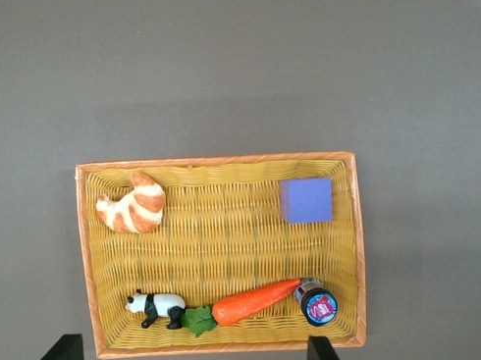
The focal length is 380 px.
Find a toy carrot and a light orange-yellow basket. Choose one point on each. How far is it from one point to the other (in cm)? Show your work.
Toy carrot: pixel (234, 308), depth ~ 57.7 cm
Light orange-yellow basket: pixel (223, 242), depth ~ 60.2 cm
Offset across the image ~ 9.9 cm
Depth offset = 60.2 - 57.7 = 2.5 cm
Distance = sqrt(offset across the image**2 + depth offset**2) = sqrt(9.9**2 + 2.5**2) = 10.2 cm
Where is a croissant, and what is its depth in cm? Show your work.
Pixel: (138, 213)
Edge pixels: (108, 226), (161, 188)
Span in pixels = sqrt((161 - 108)**2 + (226 - 188)**2) = 65 px
Actual span ~ 9.7 cm
Depth = focal length * actual span / span in pixels = 380 * 9.7 / 65 = 56.7 cm
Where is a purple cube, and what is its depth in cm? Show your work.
Pixel: (306, 196)
Edge pixels: (304, 178), (307, 222)
Span in pixels = sqrt((307 - 304)**2 + (222 - 178)**2) = 44 px
Actual span ~ 6.2 cm
Depth = focal length * actual span / span in pixels = 380 * 6.2 / 44 = 53.5 cm
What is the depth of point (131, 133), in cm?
59.4
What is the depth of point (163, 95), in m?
0.59
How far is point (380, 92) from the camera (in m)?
0.59
